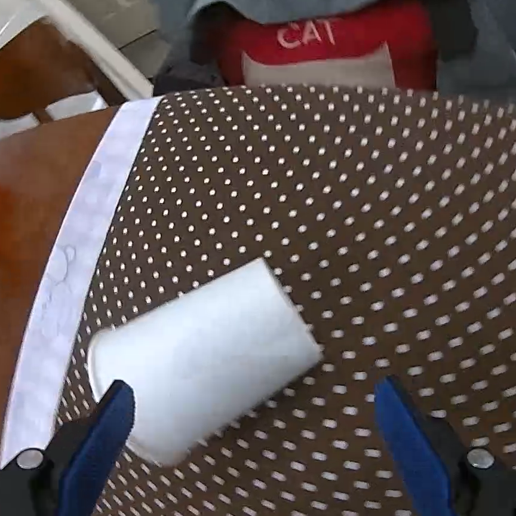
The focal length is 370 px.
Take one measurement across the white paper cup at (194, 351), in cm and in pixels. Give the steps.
True size ~ 5.9 cm
Endpoints: (163, 304), (238, 416)
Size in the image = sqrt((238 - 163)**2 + (416 - 304)**2) = 135 px
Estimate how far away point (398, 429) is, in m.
0.093
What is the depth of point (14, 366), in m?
0.287
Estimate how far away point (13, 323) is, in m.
0.303
